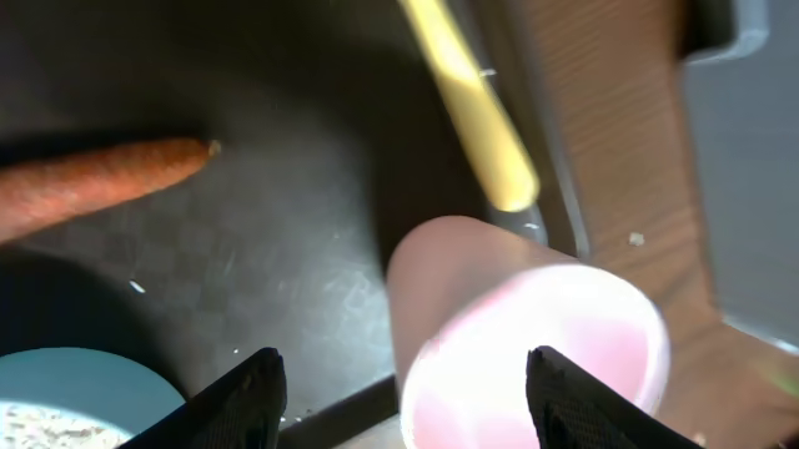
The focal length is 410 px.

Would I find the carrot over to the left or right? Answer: left
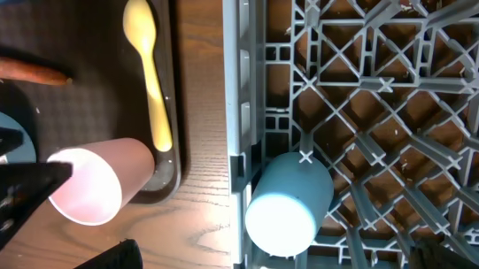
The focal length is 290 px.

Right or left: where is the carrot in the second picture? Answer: left
